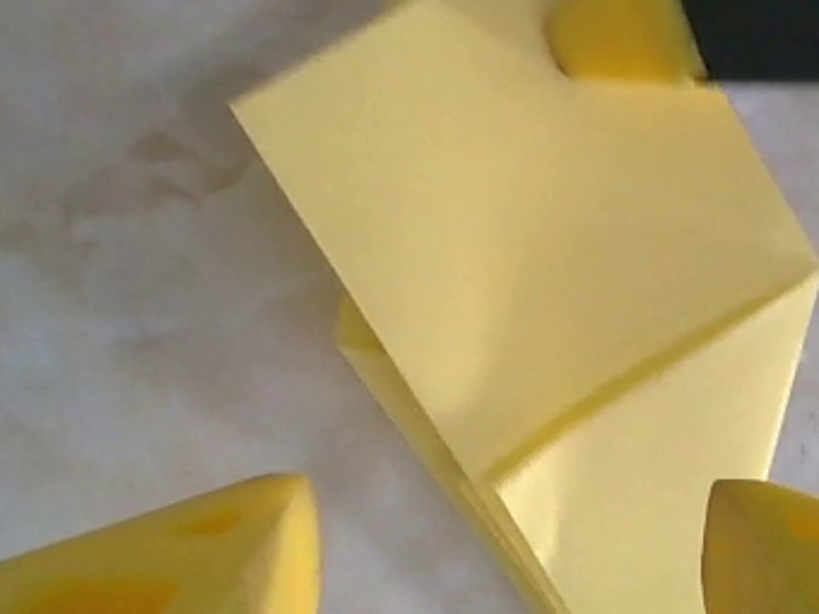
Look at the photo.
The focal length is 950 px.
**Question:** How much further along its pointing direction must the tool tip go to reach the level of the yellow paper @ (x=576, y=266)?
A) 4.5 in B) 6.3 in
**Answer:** A

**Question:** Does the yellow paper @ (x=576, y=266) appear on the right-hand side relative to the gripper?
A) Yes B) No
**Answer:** A

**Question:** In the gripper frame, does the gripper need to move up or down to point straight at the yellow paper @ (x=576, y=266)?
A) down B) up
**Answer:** A

